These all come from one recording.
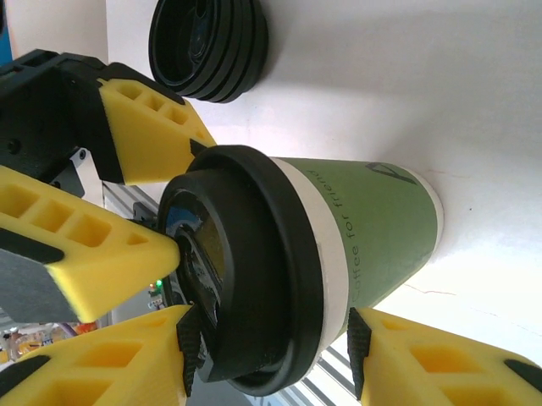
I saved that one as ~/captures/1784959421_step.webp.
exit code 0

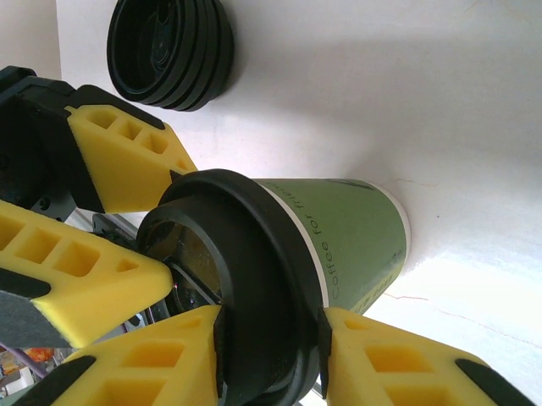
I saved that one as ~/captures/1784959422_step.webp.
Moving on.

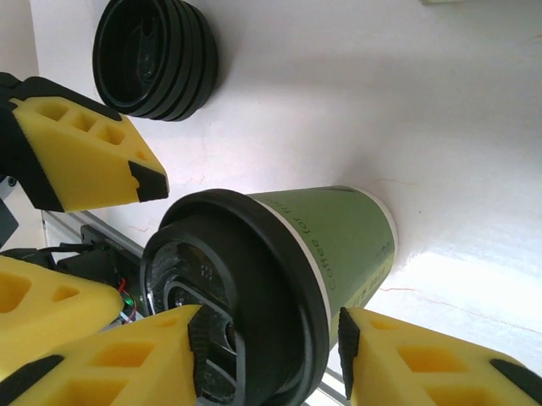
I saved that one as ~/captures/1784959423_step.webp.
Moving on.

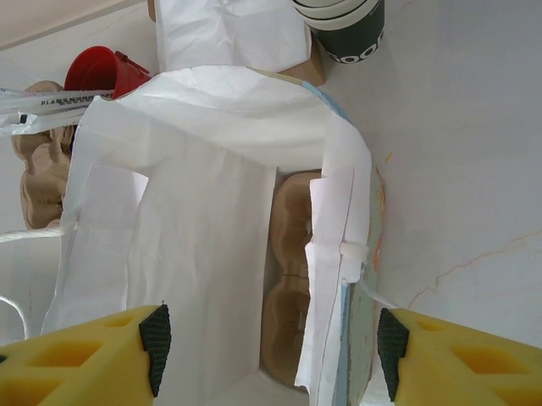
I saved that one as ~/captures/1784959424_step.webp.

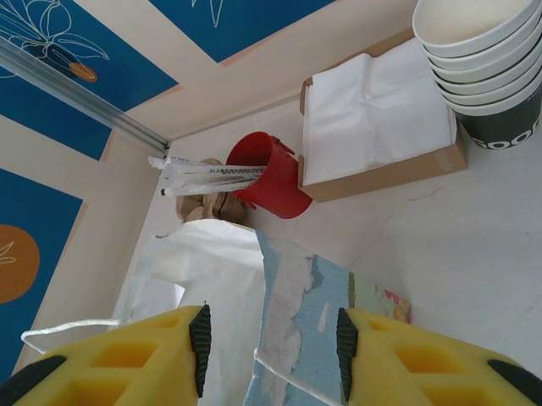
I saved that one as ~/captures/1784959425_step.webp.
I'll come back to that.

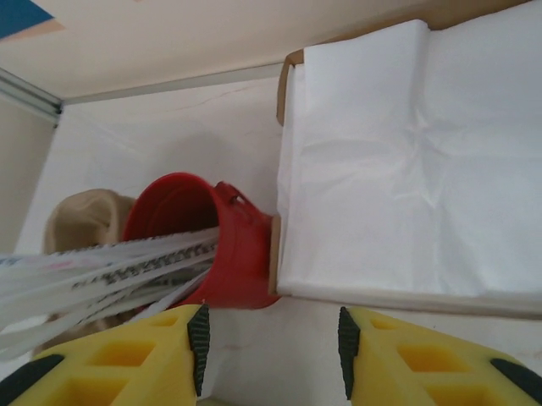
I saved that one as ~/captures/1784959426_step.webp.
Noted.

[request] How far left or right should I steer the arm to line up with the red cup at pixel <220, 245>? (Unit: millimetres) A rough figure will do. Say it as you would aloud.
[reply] Thirty-two millimetres to the left
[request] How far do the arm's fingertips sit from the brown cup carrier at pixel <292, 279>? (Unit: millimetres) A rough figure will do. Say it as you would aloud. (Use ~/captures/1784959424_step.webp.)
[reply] Two hundred fifty-seven millimetres
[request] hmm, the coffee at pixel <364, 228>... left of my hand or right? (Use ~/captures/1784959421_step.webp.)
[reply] Right
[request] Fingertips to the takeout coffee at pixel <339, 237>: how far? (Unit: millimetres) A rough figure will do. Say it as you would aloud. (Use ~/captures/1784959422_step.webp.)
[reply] Thirty-seven millimetres
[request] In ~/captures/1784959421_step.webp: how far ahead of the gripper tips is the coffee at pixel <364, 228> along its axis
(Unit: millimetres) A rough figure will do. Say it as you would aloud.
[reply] Twenty-six millimetres
